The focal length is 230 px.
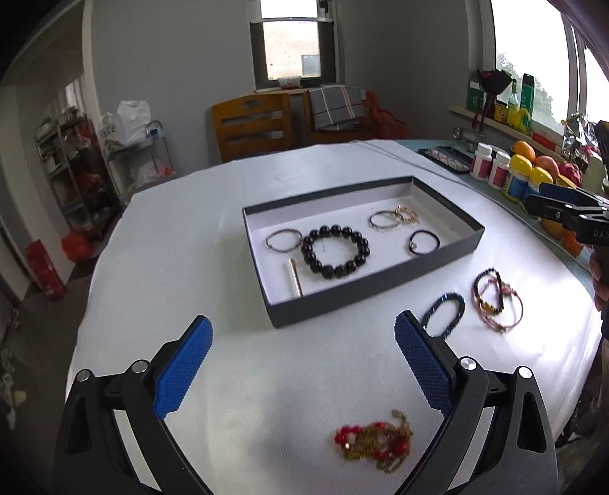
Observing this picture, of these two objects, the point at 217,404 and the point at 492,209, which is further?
the point at 492,209

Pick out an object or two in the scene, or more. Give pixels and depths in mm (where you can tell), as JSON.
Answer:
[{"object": "pearl hairpin", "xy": [294, 282], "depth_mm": 254}, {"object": "dark blue bead bracelet", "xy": [445, 314]}, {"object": "red-gold chain", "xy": [375, 444]}, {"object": "dark shallow box", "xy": [381, 280], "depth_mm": 220}, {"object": "black bead bracelet", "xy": [335, 251]}]

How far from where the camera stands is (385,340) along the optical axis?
0.200 m

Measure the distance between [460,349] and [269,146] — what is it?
1.241m

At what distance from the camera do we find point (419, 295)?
0.767 ft

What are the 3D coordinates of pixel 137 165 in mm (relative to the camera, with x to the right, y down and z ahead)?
(-875, -451, 935)

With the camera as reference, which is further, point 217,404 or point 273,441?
point 217,404

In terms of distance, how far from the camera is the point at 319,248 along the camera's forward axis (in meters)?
0.297

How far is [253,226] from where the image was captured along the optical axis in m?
0.330

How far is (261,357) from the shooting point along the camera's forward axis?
196 mm

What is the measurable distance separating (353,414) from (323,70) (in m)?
1.605

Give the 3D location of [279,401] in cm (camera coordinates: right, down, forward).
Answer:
(-2.1, 12.3, 16.4)

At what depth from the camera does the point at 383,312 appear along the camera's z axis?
0.223 meters

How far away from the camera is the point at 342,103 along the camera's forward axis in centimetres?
106.1

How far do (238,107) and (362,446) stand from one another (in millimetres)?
1340

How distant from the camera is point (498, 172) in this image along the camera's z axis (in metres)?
0.400

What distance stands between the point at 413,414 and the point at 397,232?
0.238m

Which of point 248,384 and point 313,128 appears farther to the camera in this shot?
point 313,128
